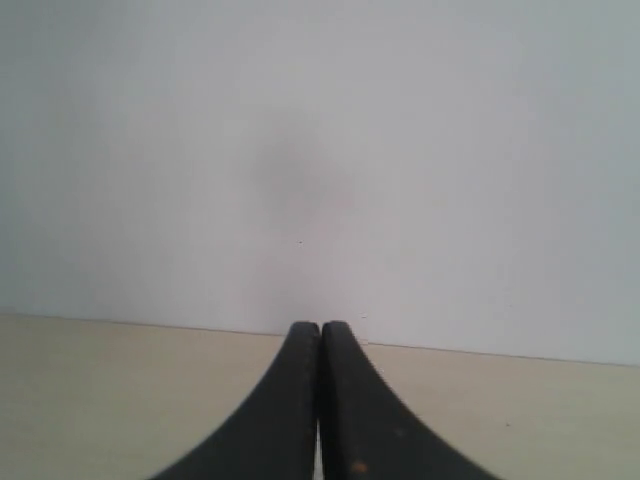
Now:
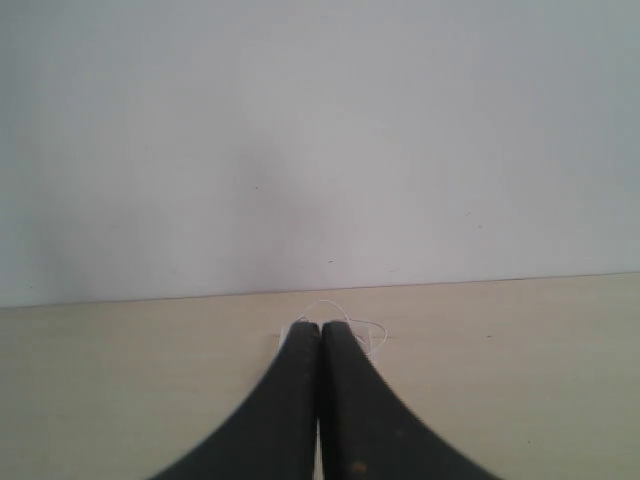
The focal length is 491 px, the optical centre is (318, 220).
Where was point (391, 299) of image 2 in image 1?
[418, 364]
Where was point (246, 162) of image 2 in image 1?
[294, 219]
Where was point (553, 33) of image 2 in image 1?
[604, 142]
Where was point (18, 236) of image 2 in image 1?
[76, 257]
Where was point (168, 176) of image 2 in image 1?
[220, 222]
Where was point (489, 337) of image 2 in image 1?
[509, 425]
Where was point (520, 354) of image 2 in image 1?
[537, 449]
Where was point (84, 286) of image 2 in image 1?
[132, 308]
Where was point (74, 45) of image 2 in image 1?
[145, 97]
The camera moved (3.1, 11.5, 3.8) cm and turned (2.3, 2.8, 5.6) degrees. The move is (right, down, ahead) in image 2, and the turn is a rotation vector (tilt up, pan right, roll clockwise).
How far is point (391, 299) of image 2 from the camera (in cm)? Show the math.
In image 1: (418, 364)
Lens distortion: small
Corrected for the turn = (418, 364) rotated by (-2.3, -2.8, -5.6) degrees = (409, 375)
Shift in y = 375 - 299 = 76 px
Pixels from centre = 375 - 220 = 155 px
Depth = (focal length * move down - pixels from centre * move ahead) / shift = (491 * 11.5 - 155 * 3.8) / 76 = (5646.5 - 589) / 76 = 5057.5 / 76 = 66.5 cm
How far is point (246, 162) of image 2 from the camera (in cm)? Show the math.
In image 1: (294, 219)
Lens distortion: small
Corrected for the turn = (294, 219) rotated by (-2.3, -2.8, -5.6) degrees = (271, 242)
Shift in y = 242 - 162 = 80 px
Pixels from centre = 242 - 220 = 22 px
Depth = (focal length * move down - pixels from centre * move ahead) / shift = (491 * 11.5 - 22 * 3.8) / 80 = (5646.5 - 83.6) / 80 = 5562.9 / 80 = 69.5 cm
